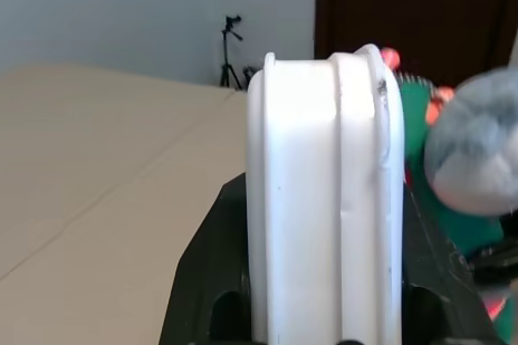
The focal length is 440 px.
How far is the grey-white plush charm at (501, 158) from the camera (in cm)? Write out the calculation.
True size ≈ 6.8 cm
Opposite edges: (501, 69), (501, 214)
Apparent size = 214 - 69 = 145 px
Distance from the camera = focal length * true size / apparent size = 440 * 6.8 / 145 = 20.6 cm
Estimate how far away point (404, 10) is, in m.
2.189
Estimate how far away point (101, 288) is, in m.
0.425
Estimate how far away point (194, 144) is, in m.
0.680
